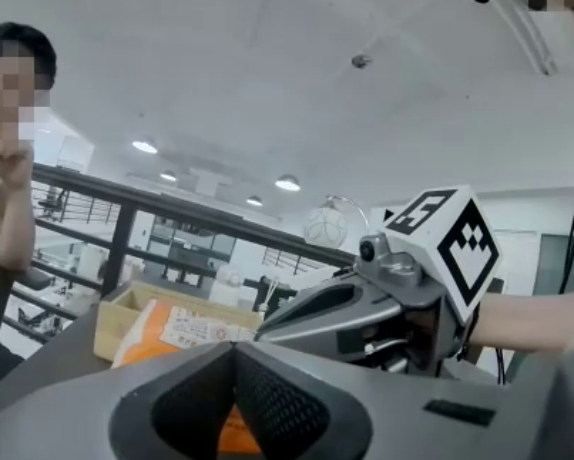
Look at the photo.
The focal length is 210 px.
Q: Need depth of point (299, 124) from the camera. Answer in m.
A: 4.017 m, roughly.
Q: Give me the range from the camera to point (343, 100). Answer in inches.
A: It's about 131.7 in away.
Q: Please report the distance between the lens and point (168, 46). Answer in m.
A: About 2.404 m.
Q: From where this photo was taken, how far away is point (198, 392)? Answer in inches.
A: Its depth is about 2.7 in.
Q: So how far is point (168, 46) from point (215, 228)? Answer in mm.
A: Best guess: 3606 mm.
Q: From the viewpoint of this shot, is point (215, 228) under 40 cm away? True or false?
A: False
